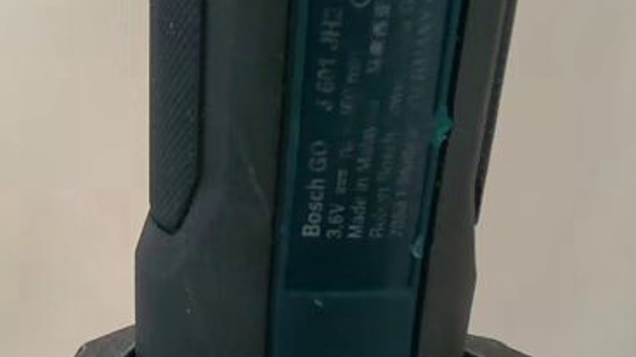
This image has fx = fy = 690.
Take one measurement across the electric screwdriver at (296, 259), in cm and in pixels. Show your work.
True size ≈ 3.3 cm
Edge pixels: (137, 253), (473, 266)
Size in the image = sqrt((473 - 137)^2 + (266 - 253)^2) = 336 px
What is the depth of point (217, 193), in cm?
6.1
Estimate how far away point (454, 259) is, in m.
0.064
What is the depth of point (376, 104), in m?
0.057
